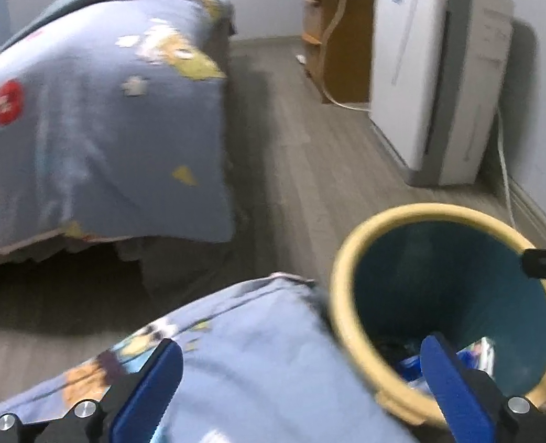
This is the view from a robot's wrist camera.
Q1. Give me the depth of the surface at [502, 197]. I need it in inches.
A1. 29.1

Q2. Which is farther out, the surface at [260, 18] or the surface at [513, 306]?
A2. surface at [260, 18]

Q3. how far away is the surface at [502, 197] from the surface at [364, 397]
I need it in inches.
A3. 31.5

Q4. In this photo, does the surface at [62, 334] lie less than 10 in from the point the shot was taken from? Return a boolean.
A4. False

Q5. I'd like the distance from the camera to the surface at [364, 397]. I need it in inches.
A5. 8.7

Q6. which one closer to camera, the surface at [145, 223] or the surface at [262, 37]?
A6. surface at [145, 223]

